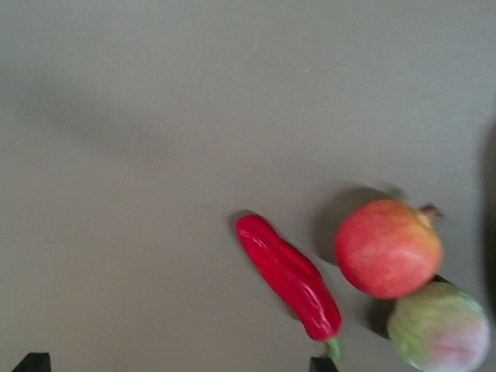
Operator: Give me a length estimate for the chili pepper near (286,268). Tell me briefly.
Robot: Looks like 133mm.
Operator: Can I get the width of the chili pepper near (286,268)? Tell me briefly.
Robot: Something like 39mm.
